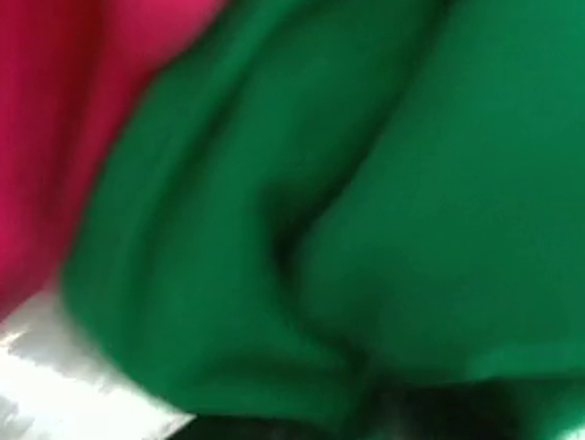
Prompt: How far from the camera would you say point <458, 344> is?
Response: 8.0 cm

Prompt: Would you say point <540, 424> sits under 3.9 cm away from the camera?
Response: Nope

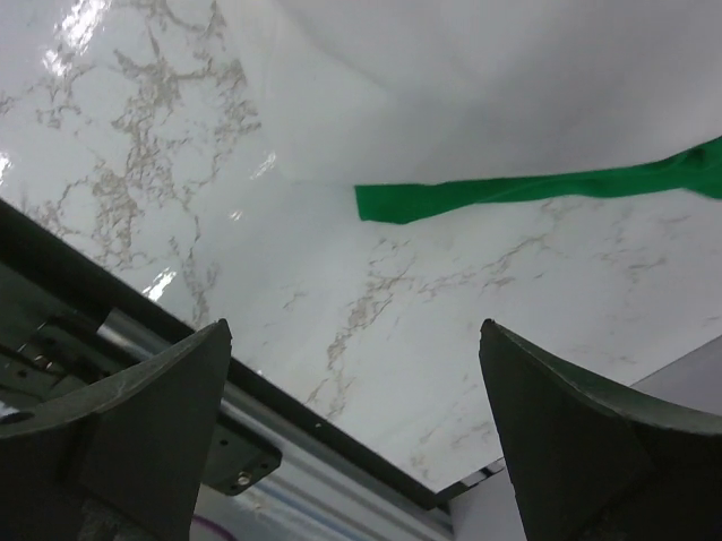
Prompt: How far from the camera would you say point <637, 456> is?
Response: 6.6 cm

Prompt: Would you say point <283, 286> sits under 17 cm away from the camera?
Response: Nope

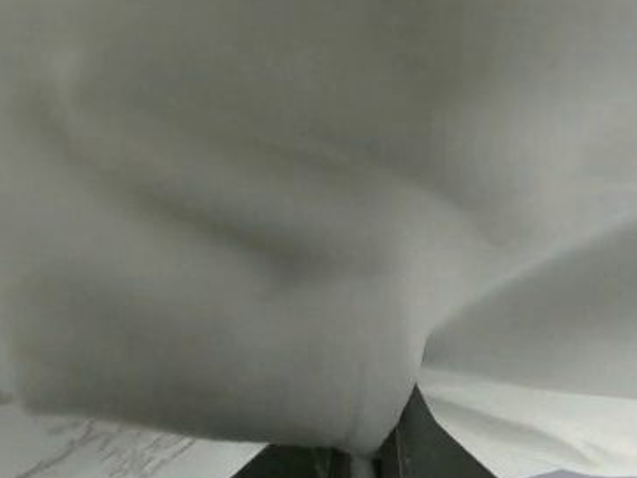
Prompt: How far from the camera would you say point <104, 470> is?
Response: 13.1 cm

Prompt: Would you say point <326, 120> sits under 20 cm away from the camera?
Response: Yep

